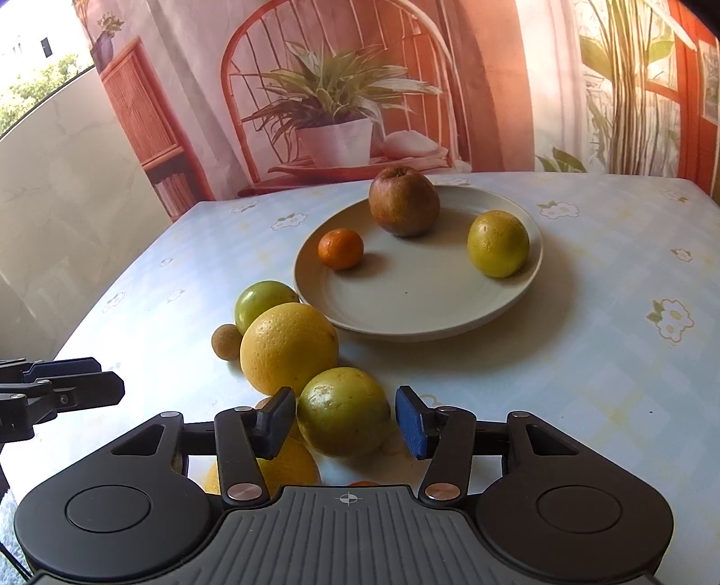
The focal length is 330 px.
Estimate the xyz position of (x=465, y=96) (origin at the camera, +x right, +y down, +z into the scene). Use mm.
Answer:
(178, -323, 399)

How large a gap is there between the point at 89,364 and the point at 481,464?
9.70 inches

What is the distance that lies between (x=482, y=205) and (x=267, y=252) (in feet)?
0.735

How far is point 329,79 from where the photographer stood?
435 mm

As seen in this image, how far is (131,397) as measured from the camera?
249 millimetres

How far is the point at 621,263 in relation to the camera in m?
0.202

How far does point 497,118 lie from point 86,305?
1.215 m

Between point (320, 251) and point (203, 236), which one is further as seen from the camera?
point (203, 236)

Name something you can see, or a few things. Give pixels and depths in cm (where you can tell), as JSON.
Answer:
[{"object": "brown apple", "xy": [404, 201], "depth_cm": 26.1}, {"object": "green apple", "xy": [263, 303]}, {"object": "small tan fruit", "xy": [226, 342], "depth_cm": 23.8}, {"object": "large yellow citrus", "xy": [289, 348], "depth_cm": 17.3}, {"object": "green-yellow citrus", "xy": [343, 411], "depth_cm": 12.7}, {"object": "yellow-green citrus", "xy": [497, 243], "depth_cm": 20.4}]

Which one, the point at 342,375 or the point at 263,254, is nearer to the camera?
the point at 342,375

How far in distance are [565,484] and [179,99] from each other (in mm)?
752

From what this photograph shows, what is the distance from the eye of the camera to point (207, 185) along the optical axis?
2.157 feet

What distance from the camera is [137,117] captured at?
1.809 feet

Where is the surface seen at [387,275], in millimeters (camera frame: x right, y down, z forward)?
(33, -31, 263)

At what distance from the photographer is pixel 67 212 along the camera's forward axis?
0.716 meters

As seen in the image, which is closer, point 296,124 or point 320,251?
point 320,251

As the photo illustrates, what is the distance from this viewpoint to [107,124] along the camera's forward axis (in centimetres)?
67.5

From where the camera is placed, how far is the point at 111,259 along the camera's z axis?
2.875 feet
